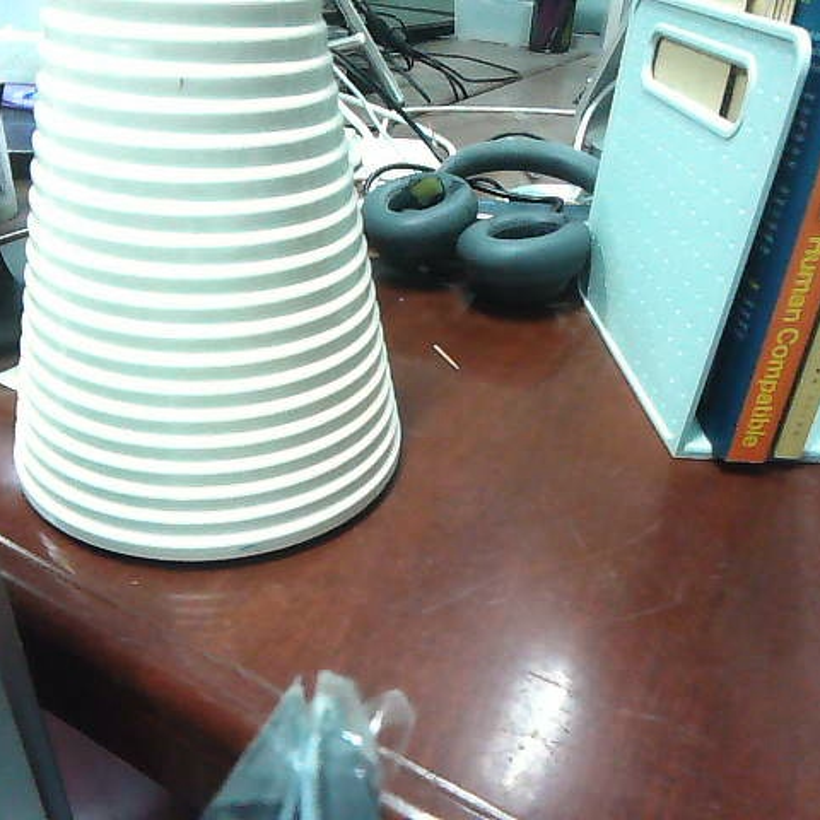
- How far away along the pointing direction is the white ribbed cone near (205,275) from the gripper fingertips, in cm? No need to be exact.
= 19
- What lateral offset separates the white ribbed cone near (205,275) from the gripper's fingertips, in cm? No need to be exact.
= left by 5
